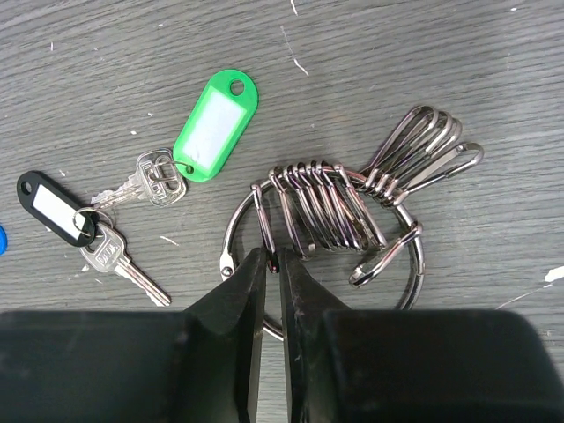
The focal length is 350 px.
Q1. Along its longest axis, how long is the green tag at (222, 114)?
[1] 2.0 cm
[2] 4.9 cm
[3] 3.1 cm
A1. [2] 4.9 cm

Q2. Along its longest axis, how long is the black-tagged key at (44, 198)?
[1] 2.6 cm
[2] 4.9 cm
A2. [2] 4.9 cm

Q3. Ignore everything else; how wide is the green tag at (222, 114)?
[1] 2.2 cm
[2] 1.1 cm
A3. [1] 2.2 cm

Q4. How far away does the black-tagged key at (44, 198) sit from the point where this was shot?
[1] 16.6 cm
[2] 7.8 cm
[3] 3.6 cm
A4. [1] 16.6 cm

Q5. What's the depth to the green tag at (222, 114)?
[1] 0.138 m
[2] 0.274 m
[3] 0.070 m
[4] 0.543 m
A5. [1] 0.138 m

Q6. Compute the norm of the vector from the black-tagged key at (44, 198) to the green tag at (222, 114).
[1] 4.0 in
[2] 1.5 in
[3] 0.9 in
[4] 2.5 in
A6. [1] 4.0 in

